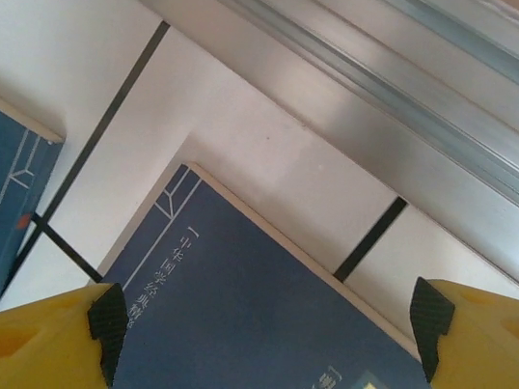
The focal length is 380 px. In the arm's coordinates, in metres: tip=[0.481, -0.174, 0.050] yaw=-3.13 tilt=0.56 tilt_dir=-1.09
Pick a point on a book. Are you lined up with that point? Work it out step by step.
Book: pixel (231, 307)
Spot straight below the gripper: (290, 274)
Error right in the picture ≈ -0.020 m
Error up in the picture ≈ -0.012 m
Picture right, in the arm's axes = (cos(yaw), sin(yaw)) = (cos(-3.13), sin(-3.13)) = (-1.000, -0.012)
Picture up, in the arm's axes = (-sin(yaw), cos(yaw)) = (0.012, -1.000)
Move = error right × picture right + error up × picture up = -0.020 × (-1.000, -0.012) + (-0.012) × (0.012, -1.000) = (0.020, 0.012) m
New position = tip + move = (0.481, -0.174) + (0.020, 0.012) = (0.501, -0.162) m
Distance to move = √(0.020² + 0.012²) = 0.023 m
Lined up (within 0.02 m)? 0.023 ≥ 0.02, so no
